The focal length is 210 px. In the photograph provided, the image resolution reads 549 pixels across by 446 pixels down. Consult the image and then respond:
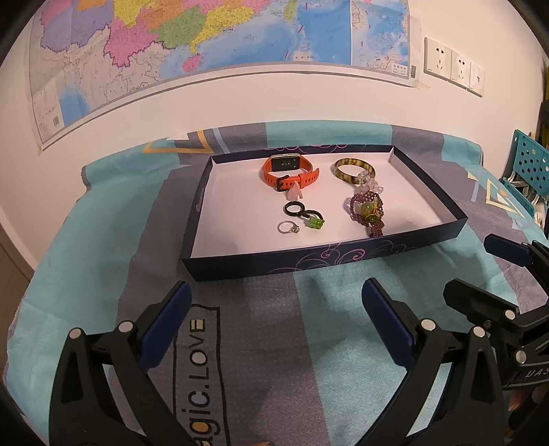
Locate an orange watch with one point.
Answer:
(290, 171)

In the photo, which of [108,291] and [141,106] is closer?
[108,291]

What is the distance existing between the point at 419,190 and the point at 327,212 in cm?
15.8

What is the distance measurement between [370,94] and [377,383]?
1.429 ft

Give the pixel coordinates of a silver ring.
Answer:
(286, 227)

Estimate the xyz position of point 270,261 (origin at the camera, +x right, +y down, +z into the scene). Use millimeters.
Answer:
(-5, 31, 162)

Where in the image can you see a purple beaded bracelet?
(369, 213)

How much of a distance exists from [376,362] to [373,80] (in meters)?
0.43

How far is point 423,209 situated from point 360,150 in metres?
0.14

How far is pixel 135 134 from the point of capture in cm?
32.9

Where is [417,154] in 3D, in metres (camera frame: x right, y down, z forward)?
(0.317, -0.150, 0.380)

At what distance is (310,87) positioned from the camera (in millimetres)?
316

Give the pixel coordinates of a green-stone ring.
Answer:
(314,221)

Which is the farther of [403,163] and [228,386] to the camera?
[403,163]

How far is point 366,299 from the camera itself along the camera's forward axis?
0.10 meters

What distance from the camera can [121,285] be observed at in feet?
0.54

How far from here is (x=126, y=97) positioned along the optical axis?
275 mm

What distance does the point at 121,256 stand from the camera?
191 mm

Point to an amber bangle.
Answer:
(353, 168)

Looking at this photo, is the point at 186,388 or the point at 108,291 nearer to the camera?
the point at 186,388

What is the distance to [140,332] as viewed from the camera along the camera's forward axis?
0.06m

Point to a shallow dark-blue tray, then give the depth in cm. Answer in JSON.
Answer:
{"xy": [205, 191], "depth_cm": 24.6}

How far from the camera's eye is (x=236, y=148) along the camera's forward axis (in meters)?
0.36
